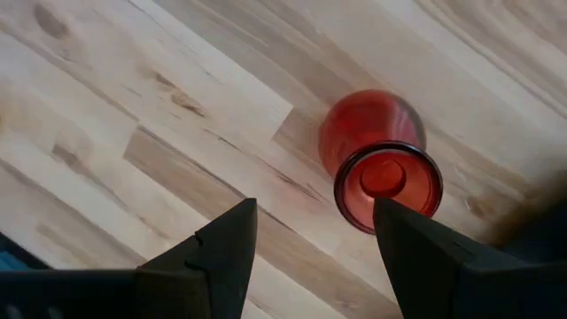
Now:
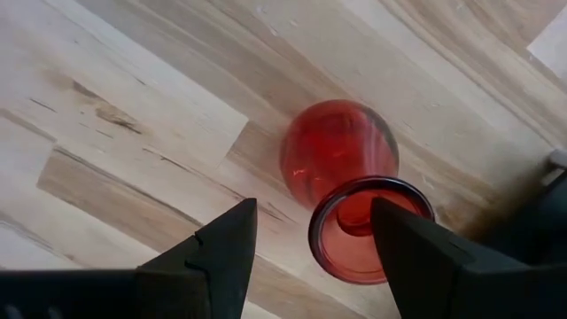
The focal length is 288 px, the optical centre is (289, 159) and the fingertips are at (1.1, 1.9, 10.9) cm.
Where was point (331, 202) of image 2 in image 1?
[351, 165]
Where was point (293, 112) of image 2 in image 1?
[333, 100]
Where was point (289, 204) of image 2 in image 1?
[324, 184]
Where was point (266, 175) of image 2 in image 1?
[306, 157]
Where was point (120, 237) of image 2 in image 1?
[180, 204]
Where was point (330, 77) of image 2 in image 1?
[368, 71]
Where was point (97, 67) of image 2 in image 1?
[175, 61]
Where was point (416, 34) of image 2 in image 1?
[450, 30]
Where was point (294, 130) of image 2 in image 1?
[332, 116]
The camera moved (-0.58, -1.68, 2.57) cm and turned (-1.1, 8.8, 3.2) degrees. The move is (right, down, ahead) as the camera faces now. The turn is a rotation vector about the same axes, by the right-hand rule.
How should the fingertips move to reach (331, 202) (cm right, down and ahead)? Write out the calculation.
Match in image 1: (351, 165)
Lens distortion: small
With the camera's turn undone = (351, 165) rotated by (1.1, -8.8, -3.2) degrees = (306, 157)
Disparity in y = 157 - 202 = -45 px
Pixels from centre = 157 - 159 = -2 px
Depth = (focal length * move down - pixels from centre * move ahead) / disparity = (288 * (-1.68) - (-2) * 2.57) / (-45) = (-483.84 - (-5.14)) / (-45) = -478.7 / (-45) = 10.6 cm
Right of the camera = (x - centre x) * depth / focal length = (331 - 289) * 10.6 / 288 = 1.5 cm
Down from the camera = (y - centre y) * depth / focal length = (202 - 159) * 10.6 / 288 = 1.6 cm
Offset = (right, down, depth) - fingertips = (1.5, 1.6, 10.6) - (1.1, 1.9, 10.9) = (0.4, -0.3, -0.3) cm
If I closed now, would that point be between the fingertips? yes
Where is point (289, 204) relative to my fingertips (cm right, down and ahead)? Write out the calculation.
Match in image 1: (324, 184)
Lens distortion: small
With the camera's turn undone = (324, 184) rotated by (1.1, -8.8, -3.2) degrees = (281, 178)
Disparity in y = 178 - 204 = -26 px
Pixels from centre = 178 - 159 = 19 px
Depth = (focal length * move down - pixels from centre * move ahead) / disparity = (288 * (-1.68) - 19 * 2.57) / (-26) = (-483.84 - 48.83) / (-26) = -532.67 / (-26) = 20.5 cm
Right of the camera = (x - centre x) * depth / focal length = (289 - 289) * 20.5 / 288 = 0.0 cm
Down from the camera = (y - centre y) * depth / focal length = (204 - 159) * 20.5 / 288 = 3.2 cm
Offset = (right, down, depth) - fingertips = (0.0, 3.2, 20.5) - (1.1, 1.9, 10.9) = (-1.1, 1.3, 9.6) cm
If I closed now, would that point be between the fingertips? no
